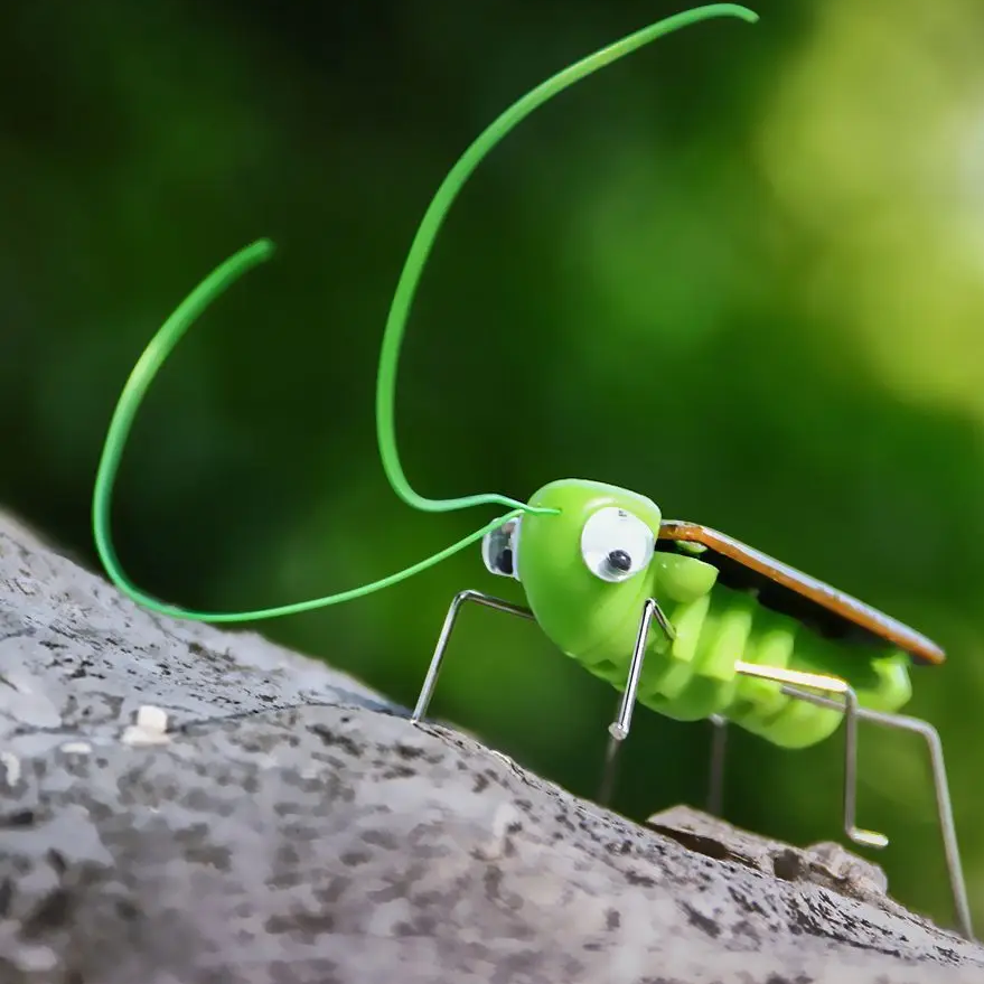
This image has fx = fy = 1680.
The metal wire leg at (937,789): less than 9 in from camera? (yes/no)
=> yes
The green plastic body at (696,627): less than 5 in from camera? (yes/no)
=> no
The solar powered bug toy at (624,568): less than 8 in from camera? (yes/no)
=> yes
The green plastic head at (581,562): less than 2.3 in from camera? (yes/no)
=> no
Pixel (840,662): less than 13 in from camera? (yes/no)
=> yes
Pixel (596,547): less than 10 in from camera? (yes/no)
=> yes
